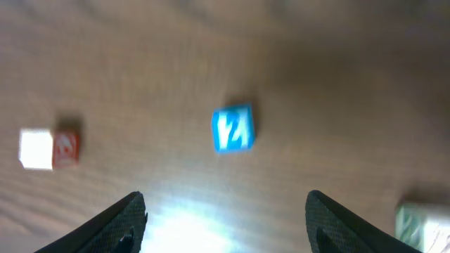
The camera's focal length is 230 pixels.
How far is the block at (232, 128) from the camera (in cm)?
17.8
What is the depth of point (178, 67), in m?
0.212
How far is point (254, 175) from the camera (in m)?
0.198
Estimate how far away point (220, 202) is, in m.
0.201
